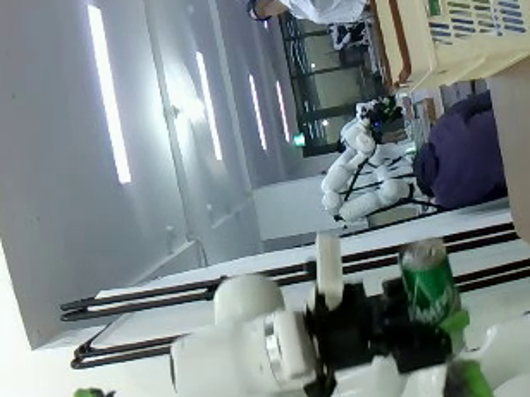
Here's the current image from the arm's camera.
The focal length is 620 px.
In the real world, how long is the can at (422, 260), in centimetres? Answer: 9.1 centimeters
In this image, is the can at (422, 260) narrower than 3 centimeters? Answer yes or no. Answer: No
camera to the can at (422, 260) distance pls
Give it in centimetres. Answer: 62.9 centimeters
